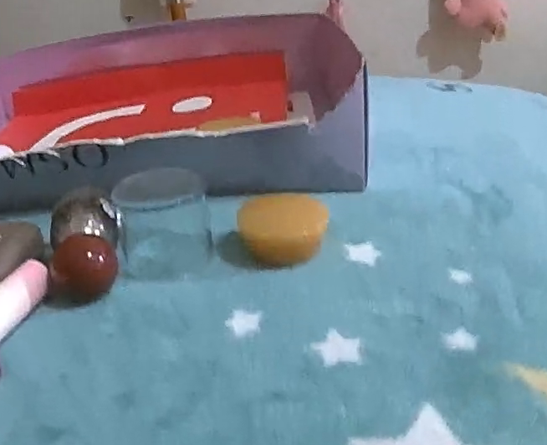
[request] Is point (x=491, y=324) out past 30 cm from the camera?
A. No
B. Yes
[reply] A.
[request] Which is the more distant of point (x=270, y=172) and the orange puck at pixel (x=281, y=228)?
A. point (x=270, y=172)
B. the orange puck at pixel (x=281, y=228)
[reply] A.
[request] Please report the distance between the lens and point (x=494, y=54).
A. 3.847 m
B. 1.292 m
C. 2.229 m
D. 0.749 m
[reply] B.
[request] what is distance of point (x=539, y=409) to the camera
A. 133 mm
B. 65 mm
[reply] A.
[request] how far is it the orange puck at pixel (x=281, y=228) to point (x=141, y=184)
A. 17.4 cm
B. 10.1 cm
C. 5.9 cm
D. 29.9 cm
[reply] C.
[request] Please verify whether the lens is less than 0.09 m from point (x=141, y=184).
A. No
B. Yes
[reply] A.
